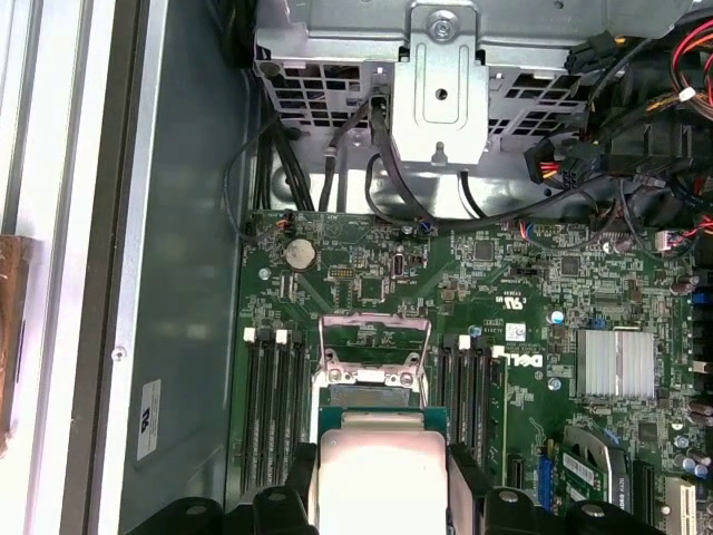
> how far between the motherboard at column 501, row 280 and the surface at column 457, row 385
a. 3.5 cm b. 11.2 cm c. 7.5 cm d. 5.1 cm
c
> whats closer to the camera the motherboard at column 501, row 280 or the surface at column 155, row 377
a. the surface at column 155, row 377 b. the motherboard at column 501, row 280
a
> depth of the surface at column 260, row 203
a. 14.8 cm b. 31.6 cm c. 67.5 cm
b
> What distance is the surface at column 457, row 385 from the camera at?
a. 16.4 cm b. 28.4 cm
b
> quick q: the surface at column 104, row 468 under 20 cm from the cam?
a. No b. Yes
b
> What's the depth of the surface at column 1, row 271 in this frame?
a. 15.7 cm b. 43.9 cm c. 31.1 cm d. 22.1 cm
c
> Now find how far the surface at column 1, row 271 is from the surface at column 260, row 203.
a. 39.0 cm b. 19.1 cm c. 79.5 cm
b
